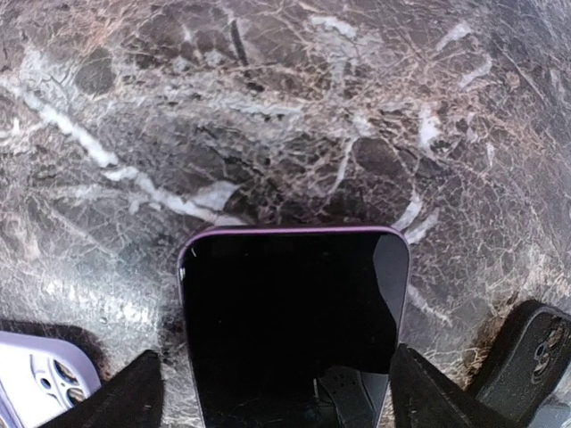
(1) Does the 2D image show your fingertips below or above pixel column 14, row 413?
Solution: above
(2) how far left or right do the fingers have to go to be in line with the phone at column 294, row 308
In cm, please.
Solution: right by 0.5 cm
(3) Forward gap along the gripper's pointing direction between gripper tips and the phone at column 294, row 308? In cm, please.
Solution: 1.1 cm
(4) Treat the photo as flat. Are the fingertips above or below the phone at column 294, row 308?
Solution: below
